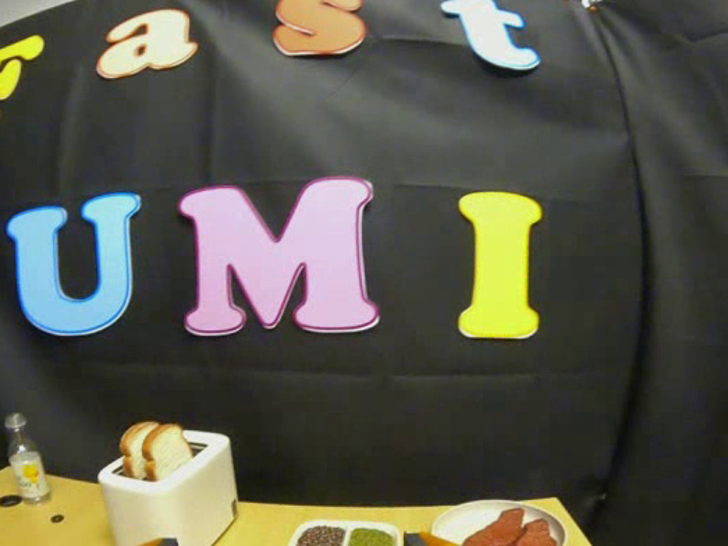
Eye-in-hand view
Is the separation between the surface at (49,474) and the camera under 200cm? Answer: Yes.
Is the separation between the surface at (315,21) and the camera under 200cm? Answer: Yes.
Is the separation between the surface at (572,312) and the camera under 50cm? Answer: No.
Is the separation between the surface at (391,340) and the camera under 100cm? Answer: Yes.
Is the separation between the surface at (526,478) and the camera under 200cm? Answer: Yes.
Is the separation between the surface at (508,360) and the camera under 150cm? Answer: Yes.
